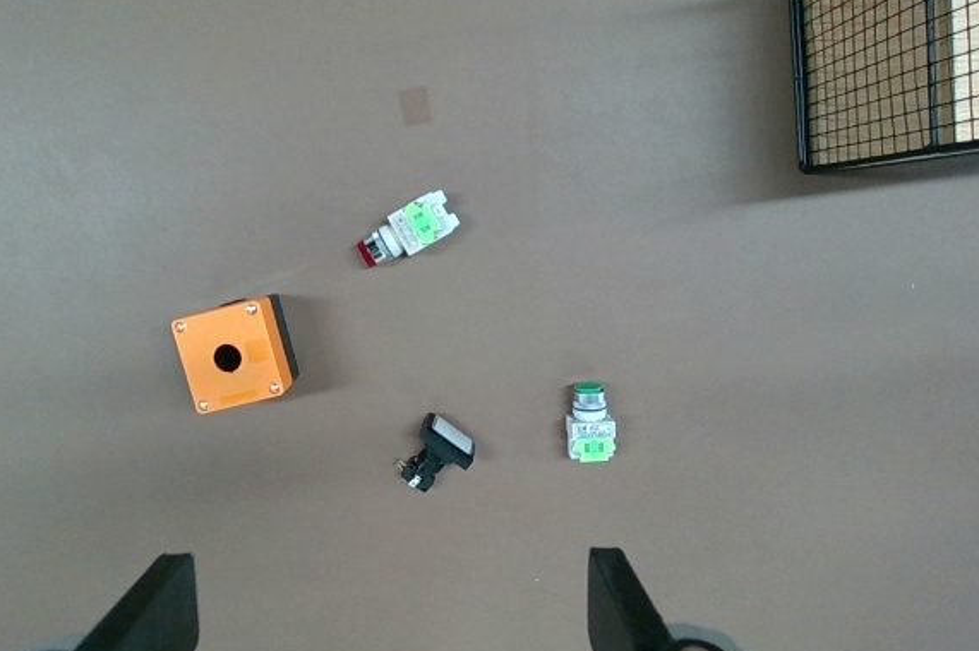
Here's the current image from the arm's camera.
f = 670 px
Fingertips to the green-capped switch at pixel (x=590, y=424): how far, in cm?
~42.0cm
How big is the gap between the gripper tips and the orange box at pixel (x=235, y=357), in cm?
~38.6cm
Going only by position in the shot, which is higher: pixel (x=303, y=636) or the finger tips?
the finger tips
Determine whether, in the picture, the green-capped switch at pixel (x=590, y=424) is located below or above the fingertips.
above
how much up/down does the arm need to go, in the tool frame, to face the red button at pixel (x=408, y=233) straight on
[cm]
9.4cm up
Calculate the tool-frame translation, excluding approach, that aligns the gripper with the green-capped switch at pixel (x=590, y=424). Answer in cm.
13.7cm right and 6.5cm down
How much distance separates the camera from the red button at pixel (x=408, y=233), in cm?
~53.8cm
